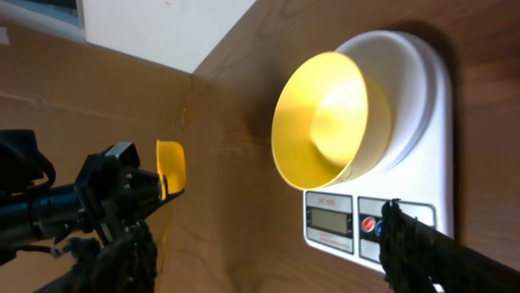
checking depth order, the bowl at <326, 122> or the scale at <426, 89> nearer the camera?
The scale
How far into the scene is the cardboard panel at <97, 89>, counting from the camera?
Roughly 82.5 cm
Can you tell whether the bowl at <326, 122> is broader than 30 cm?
No
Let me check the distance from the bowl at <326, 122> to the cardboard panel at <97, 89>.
Roughly 81.3 cm
